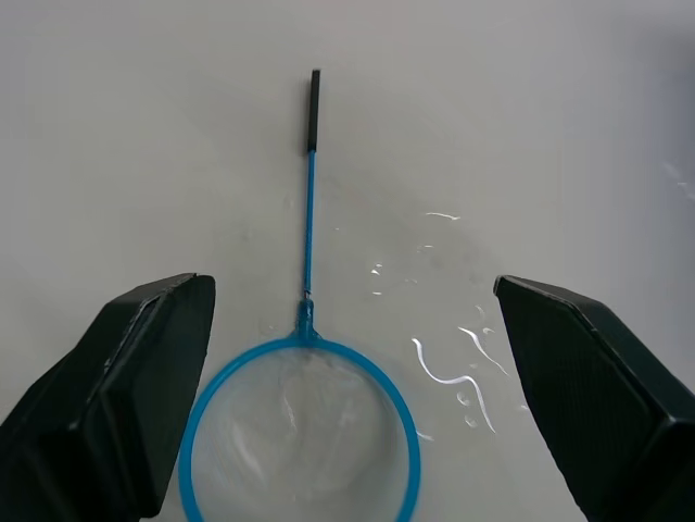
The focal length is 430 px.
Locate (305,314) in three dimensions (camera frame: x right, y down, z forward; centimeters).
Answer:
(-1.4, 1.9, 15.3)

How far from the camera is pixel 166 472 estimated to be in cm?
7.0

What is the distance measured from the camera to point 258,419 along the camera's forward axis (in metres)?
0.144

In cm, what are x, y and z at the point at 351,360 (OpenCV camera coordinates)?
(0.2, 3.4, 14.8)

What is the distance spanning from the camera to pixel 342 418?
0.468 feet

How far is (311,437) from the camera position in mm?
142

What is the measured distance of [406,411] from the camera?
0.141 metres

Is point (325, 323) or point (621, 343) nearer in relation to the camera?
point (621, 343)

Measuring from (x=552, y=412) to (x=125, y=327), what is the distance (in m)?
0.074

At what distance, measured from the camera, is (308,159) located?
0.180 meters

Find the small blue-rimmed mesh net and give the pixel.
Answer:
[301, 430]

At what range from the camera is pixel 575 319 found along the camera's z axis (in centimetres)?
7.2

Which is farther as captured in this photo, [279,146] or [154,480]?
[279,146]

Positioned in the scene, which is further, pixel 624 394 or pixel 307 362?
pixel 307 362

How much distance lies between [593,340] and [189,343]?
72 mm

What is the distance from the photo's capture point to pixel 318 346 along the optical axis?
0.149 m

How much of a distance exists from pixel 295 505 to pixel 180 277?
90mm
